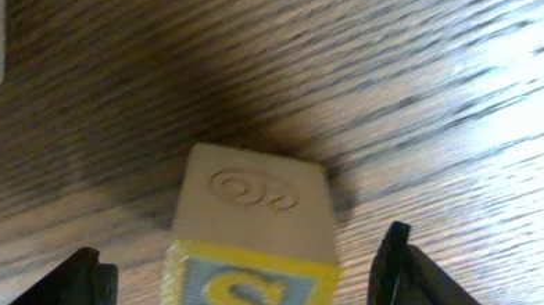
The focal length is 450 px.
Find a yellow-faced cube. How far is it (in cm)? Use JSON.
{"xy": [251, 273], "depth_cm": 7.6}
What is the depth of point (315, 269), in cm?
7.5
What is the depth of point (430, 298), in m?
0.074
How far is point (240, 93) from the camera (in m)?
0.098
